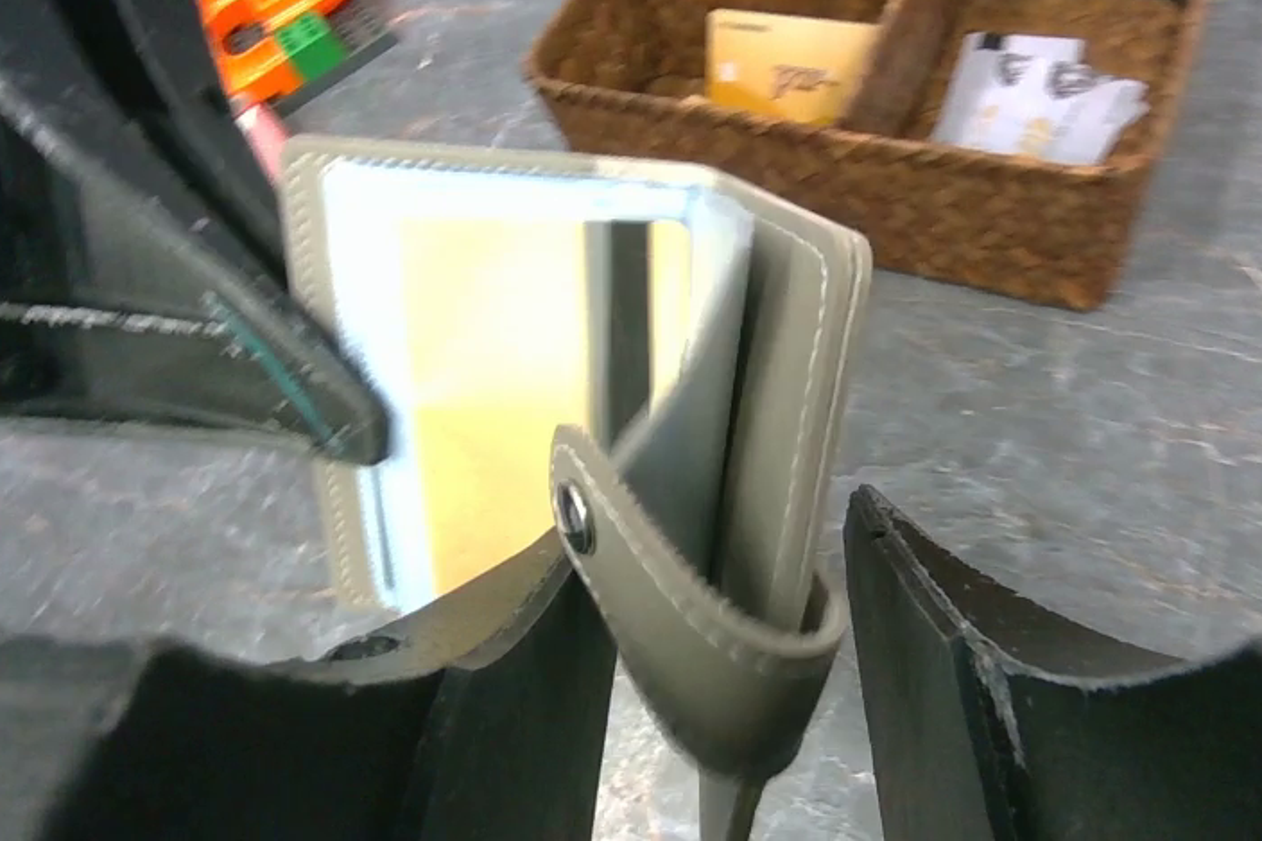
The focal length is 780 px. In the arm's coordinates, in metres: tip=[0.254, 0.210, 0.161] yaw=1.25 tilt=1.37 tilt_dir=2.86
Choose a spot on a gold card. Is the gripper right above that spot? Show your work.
Gold card: pixel (787, 61)
Going straight down, the gripper lands at: (735, 500)
Gap right in the picture ≈ 0.000 m
Gap up in the picture ≈ 0.264 m
Picture right, in the arm's axes = (cos(yaw), sin(yaw)) = (cos(1.25), sin(1.25)) = (0.315, 0.949)
Picture up, in the arm's axes = (-sin(yaw), cos(yaw)) = (-0.949, 0.315)
Move = gap right · picture right + gap up · picture up = 0.000 · (0.315, 0.949) + 0.264 · (-0.949, 0.315) = (-0.251, 0.083) m
New position = tip + move = (0.254, 0.210) + (-0.251, 0.083) = (0.003, 0.293) m
Length of the move = √((-0.251)² + 0.083²) = 0.264 m
Lined up (within 0.02 m)? 0.264 ≥ 0.02, so no
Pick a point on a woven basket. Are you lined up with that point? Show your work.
Woven basket: pixel (997, 223)
Going straight down, the gripper lands at: (735, 500)
Gap right in the picture ≈ 0.076 m
Gap up in the picture ≈ 0.141 m
Picture right, in the arm's axes = (cos(yaw), sin(yaw)) = (cos(1.25), sin(1.25)) = (0.315, 0.949)
Picture up, in the arm's axes = (-sin(yaw), cos(yaw)) = (-0.949, 0.315)
Move = gap right · picture right + gap up · picture up = 0.076 · (0.315, 0.949) + 0.141 · (-0.949, 0.315) = (-0.110, 0.117) m
New position = tip + move = (0.254, 0.210) + (-0.110, 0.117) = (0.144, 0.327) m
Length of the move = √((-0.110)² + 0.117²) = 0.161 m
Lined up (within 0.02 m)? 0.161 ≥ 0.02, so no
